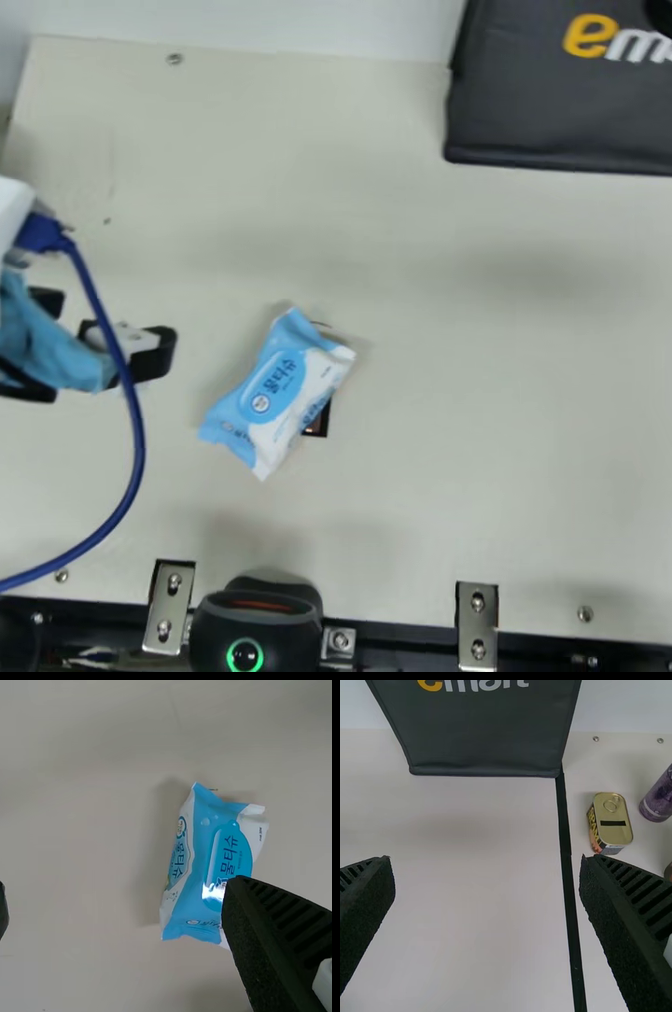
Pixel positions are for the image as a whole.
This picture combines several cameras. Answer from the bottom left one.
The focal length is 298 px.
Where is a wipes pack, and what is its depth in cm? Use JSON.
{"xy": [211, 866], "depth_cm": 25.7}
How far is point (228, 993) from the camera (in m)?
0.308
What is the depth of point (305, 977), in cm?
6.8
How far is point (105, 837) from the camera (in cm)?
29.2
